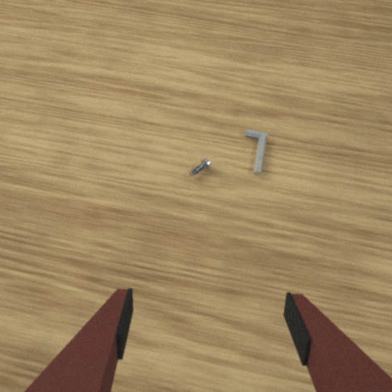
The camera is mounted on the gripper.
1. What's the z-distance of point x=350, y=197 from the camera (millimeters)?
356 mm
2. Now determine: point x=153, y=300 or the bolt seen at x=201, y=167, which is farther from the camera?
The bolt seen at x=201, y=167
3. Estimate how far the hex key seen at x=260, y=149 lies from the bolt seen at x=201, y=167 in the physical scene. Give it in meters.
0.066 m
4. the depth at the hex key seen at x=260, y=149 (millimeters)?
373 mm
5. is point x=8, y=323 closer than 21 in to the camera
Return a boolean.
True
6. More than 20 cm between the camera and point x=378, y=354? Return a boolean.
True
